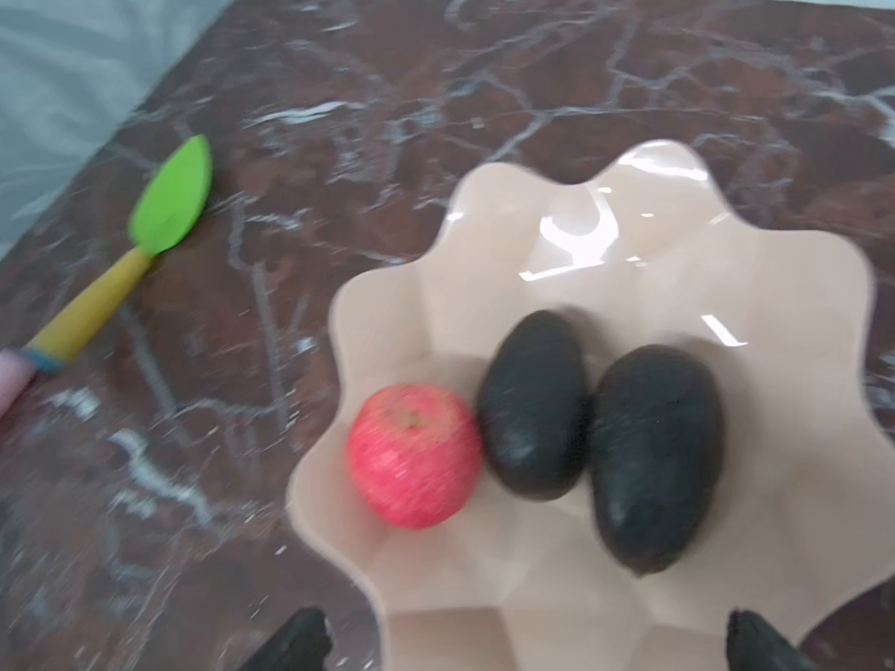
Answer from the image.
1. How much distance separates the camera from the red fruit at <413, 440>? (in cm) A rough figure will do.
20 centimeters
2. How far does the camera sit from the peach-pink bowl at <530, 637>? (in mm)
205 millimeters
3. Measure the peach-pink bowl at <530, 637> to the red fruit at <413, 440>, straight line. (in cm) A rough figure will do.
9 centimeters
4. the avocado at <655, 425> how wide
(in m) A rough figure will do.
0.05 meters
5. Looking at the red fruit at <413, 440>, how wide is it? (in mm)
56 millimeters
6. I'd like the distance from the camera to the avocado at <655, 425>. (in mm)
196 millimeters
